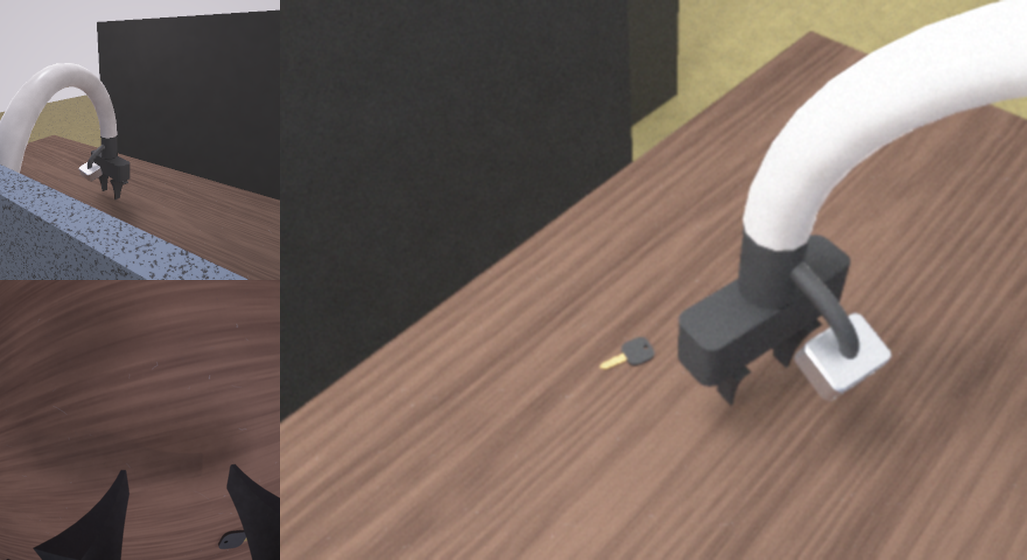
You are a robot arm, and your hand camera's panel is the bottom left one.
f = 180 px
What's the distance from my viewpoint to the key located at (232, 539)?

12.5 centimeters

How far is point (0, 479) from me, looking through this camera?

13.2 centimeters

How far are the key located at (232, 539) and point (263, 301) from each other?

18.7 centimeters

Point (180, 354) and point (184, 555): which of them is farther from the lens?

Point (184, 555)

Estimate depth: point (169, 317).

8.6 centimeters

How much distance separates the camera from point (226, 301)?

7.9 centimeters

distance from camera to point (226, 390)?

9.4 centimeters

the depth at point (263, 301)?

7.5 centimeters

